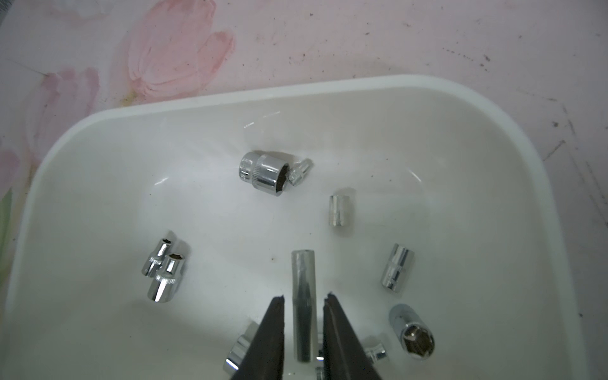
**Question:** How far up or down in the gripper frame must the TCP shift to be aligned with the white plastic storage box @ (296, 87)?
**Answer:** 8.2 cm up

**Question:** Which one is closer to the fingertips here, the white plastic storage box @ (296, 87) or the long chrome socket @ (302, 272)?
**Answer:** long chrome socket

